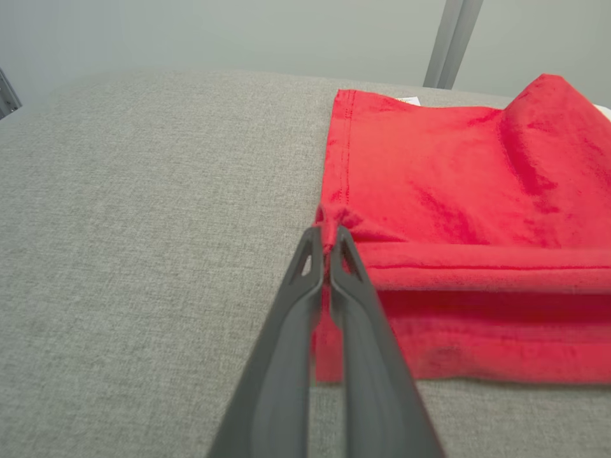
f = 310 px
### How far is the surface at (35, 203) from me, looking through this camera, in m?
From the lens, the surface at (35, 203) is about 0.194 m away.

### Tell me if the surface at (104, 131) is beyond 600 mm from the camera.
No

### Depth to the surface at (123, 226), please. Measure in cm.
The estimated depth of the surface at (123, 226) from the camera is 18.0 cm.

